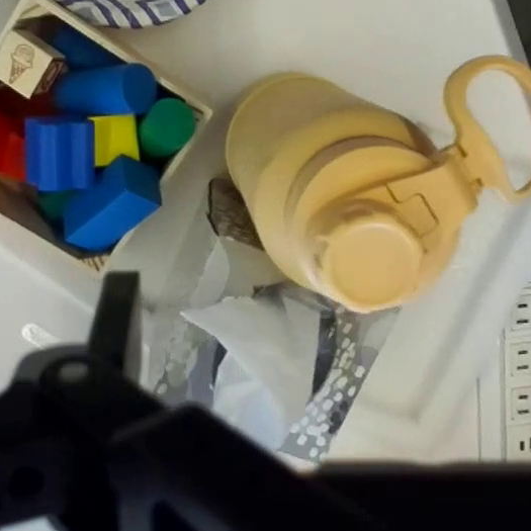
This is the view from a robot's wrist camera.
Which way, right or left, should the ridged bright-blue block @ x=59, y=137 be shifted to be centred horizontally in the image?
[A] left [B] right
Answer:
B
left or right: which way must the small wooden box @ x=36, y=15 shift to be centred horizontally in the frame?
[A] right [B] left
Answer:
A
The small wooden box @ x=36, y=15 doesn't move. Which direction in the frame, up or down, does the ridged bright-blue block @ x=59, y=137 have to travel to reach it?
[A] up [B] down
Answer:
A
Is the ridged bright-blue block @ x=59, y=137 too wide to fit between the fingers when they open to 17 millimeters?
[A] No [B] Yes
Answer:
B
